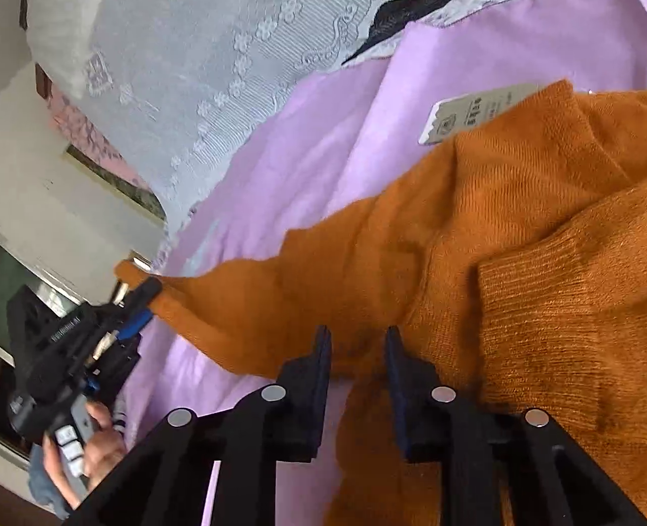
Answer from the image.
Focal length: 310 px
Comparing the spot at 438,164 and the spot at 272,55, the smaller distance from the camera belongs to the spot at 438,164.
Between the paper tag at 476,113 and the orange knit sweater at 581,266, the greater distance from the camera belongs to the paper tag.
Of the two, the spot at 571,124 and the spot at 467,99, the farther is the spot at 467,99.
